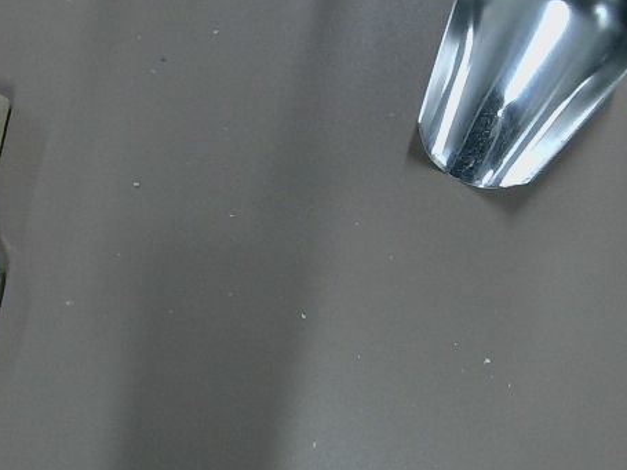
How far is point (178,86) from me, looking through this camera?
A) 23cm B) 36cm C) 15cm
B
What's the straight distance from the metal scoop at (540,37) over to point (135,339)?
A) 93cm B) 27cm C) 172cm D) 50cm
B
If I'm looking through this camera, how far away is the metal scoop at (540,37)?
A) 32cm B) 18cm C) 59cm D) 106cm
A
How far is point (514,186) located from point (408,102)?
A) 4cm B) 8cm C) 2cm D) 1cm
B
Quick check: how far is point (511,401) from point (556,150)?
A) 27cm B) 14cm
B
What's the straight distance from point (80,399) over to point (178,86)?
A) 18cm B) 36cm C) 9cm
A
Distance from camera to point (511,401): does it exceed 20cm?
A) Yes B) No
A
